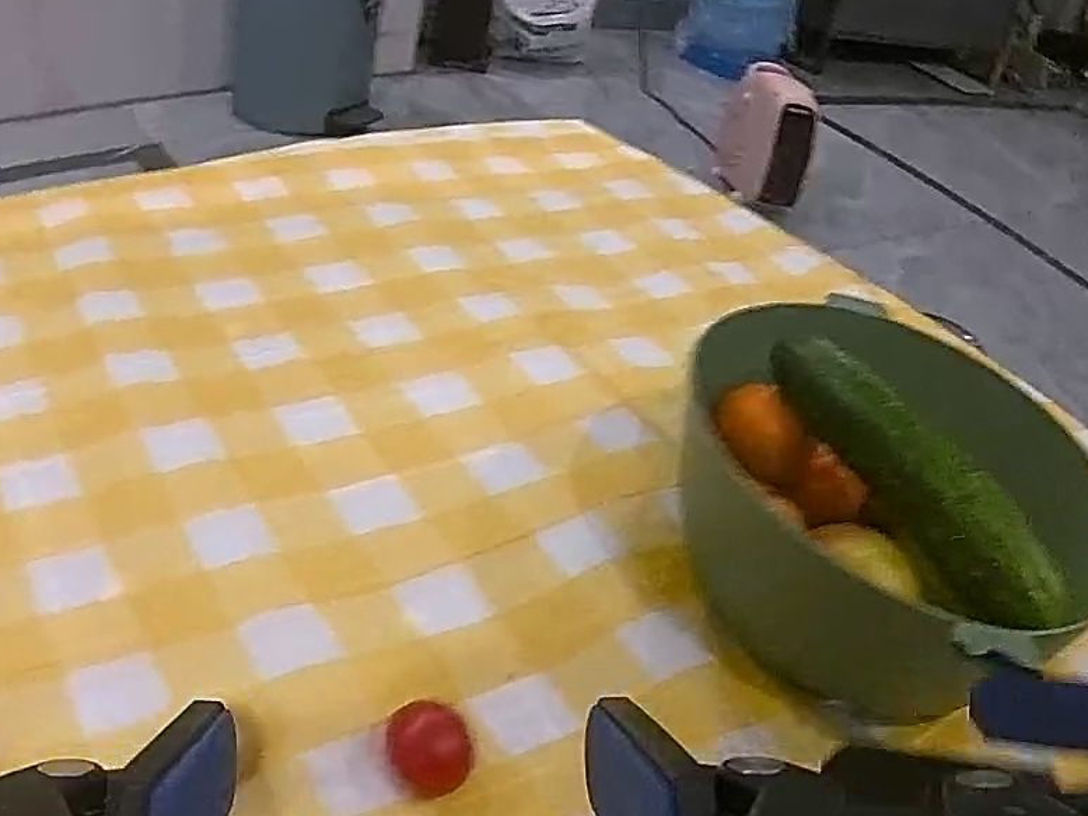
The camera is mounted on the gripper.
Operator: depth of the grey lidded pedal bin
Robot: 1.602 metres
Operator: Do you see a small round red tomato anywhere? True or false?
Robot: true
